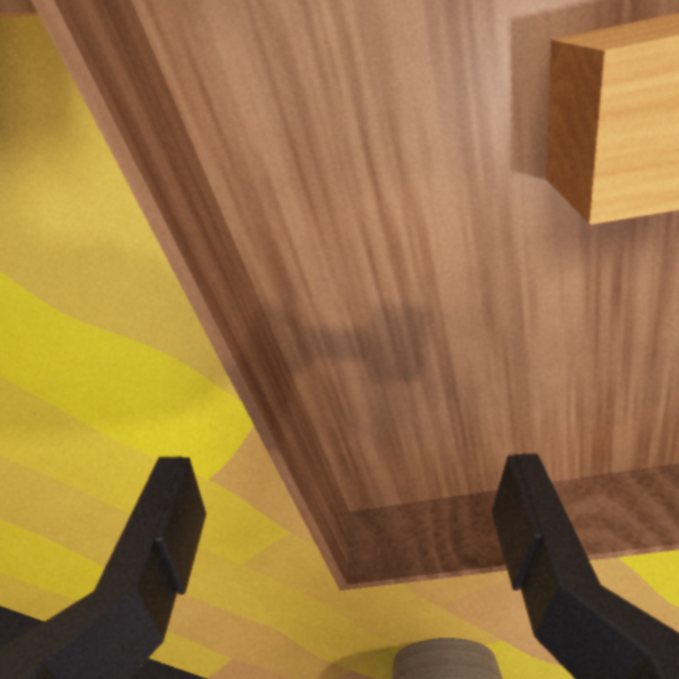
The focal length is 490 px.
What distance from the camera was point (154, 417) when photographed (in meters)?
0.192

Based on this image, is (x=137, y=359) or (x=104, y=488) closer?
(x=137, y=359)

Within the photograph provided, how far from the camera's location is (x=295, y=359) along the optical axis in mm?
169

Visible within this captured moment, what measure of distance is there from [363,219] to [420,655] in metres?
0.258

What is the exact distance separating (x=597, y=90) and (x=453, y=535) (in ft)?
0.519

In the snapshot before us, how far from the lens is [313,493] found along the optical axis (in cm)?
17.0

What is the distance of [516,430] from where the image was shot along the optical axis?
0.599 ft

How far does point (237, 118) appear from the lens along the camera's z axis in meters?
0.128

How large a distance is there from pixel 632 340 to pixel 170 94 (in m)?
0.154

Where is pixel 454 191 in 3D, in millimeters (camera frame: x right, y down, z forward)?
(32, -40, 135)

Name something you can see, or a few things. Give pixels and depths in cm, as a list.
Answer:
- tray [426,244]: 14.4 cm
- cube [655,114]: 9.2 cm

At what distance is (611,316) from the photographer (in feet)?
0.503

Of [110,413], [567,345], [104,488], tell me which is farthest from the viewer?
[104,488]

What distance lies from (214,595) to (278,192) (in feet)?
0.738

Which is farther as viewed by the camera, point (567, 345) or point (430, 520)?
point (430, 520)

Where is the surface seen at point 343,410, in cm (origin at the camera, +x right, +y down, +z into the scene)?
(0.2, 2.6, 18.1)

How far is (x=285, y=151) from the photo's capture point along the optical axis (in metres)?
0.132

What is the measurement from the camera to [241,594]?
0.861ft
